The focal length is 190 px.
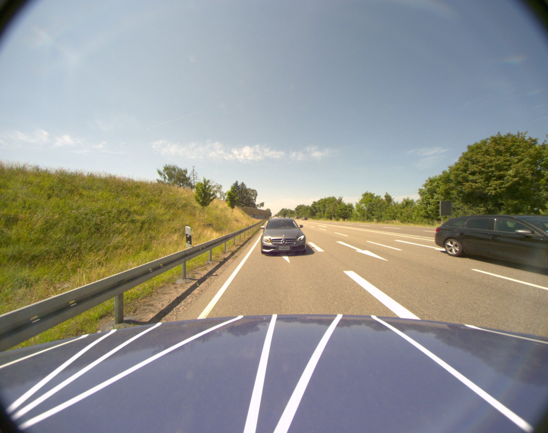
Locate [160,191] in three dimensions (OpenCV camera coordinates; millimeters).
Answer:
(-12089, -2904, 20235)

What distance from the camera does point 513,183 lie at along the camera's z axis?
16259 mm

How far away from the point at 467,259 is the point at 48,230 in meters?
19.5

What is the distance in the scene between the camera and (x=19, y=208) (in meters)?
10.6

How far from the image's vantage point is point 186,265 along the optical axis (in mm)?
4854

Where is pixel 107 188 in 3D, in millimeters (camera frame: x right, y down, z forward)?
(-13489, -2436, 15512)

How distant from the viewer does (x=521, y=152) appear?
672 inches

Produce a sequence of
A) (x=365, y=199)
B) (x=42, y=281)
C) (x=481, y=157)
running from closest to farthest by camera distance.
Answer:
(x=42, y=281) → (x=481, y=157) → (x=365, y=199)

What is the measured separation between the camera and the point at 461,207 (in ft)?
71.9

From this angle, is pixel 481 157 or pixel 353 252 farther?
pixel 481 157

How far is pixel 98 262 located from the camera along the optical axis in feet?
33.1

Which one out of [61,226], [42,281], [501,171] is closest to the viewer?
[42,281]

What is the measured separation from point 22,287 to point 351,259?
42.9ft

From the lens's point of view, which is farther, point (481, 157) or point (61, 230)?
point (481, 157)

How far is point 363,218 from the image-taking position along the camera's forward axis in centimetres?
4269

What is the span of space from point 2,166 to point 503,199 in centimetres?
3941

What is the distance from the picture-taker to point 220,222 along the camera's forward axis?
2420cm

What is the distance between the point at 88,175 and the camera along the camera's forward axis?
15.5m

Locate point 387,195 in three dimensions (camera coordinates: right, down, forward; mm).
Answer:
(23668, -4968, 40707)

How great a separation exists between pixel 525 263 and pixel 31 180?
77.1 ft

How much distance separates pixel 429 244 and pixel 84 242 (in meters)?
17.1

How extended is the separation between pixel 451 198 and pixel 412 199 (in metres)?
11.3

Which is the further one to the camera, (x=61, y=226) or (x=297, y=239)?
(x=61, y=226)
